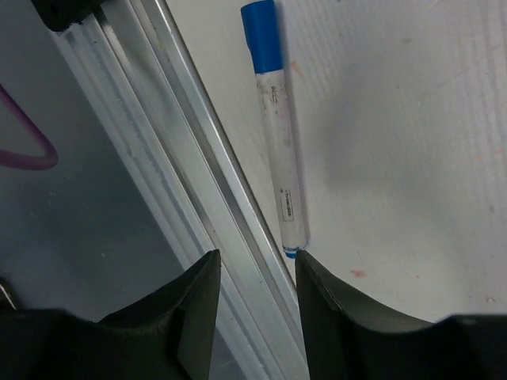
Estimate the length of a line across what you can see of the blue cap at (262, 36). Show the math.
Actual size: about 1.5 cm
Opposite edges: (247, 39), (278, 33)
Apparent size = sqrt((278 - 247)^2 + (39 - 33)^2) = 32 px
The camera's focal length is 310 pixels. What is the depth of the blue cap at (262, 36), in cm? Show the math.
Depth = focal length * actual size / apparent size = 310 * 1.5 / 32 = 14.5 cm
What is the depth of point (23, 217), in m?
0.337
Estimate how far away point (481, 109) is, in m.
0.136
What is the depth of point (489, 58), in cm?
12.7
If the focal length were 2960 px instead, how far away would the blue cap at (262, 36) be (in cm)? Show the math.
Depth = focal length * actual size / apparent size = 2960 * 1.5 / 32 = 138.8 cm
